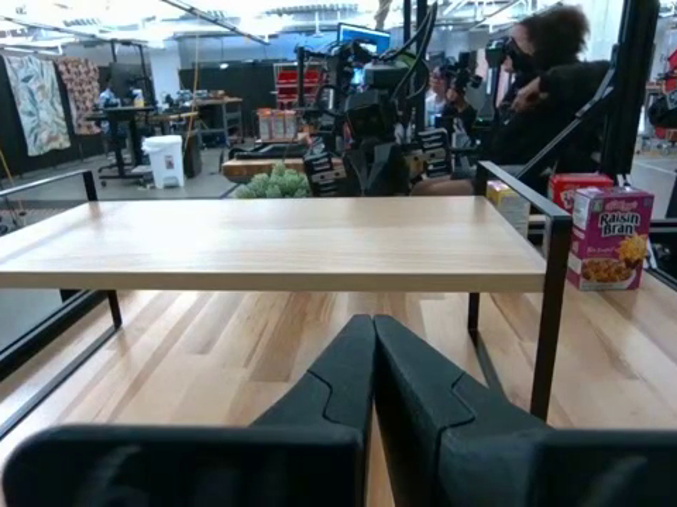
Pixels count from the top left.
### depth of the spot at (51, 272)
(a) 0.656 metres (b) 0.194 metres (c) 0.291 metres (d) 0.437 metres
c

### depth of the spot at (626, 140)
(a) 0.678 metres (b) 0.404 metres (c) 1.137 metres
a

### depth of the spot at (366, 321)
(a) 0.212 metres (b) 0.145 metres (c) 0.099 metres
c

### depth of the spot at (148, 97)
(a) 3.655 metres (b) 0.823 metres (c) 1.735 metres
a

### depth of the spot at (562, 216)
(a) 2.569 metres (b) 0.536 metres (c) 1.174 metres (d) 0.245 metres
d

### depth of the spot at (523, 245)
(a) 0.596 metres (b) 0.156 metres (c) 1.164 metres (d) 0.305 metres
d

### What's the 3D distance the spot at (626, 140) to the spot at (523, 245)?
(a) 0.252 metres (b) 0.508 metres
b

